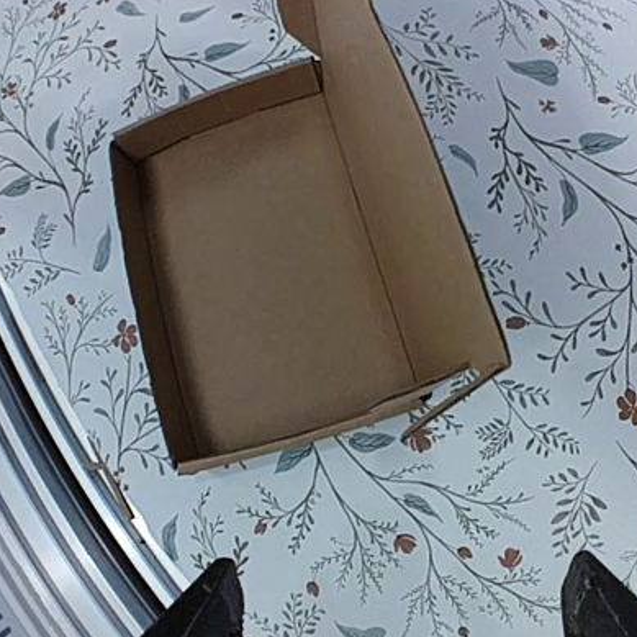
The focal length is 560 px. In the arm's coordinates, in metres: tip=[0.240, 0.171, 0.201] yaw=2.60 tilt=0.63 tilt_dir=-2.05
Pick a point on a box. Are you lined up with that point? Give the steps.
Box: at (307, 285)
Spot straight below the gripper: (419, 470)
Error right in the picture ≈ -0.058 m
Error up in the picture ≈ 0.100 m
Picture right, in the arm's axes = (cos(yaw), sin(yaw)) = (cos(2.60), sin(2.60)) = (-0.857, 0.516)
Picture up, in the arm's axes = (-sin(yaw), cos(yaw)) = (-0.516, -0.857)
Move = error right · picture right + error up · picture up = -0.058 · (-0.857, 0.516) + 0.100 · (-0.516, -0.857) = (-0.002, -0.116) m
Goal = tip + move = (0.240, 0.171) + (-0.002, -0.116) = (0.238, 0.055) m
Distance to move = √((-0.002)² + (-0.116)²) = 0.116 m
Lined up (within 0.02 m)? 0.116 ≥ 0.02, so no
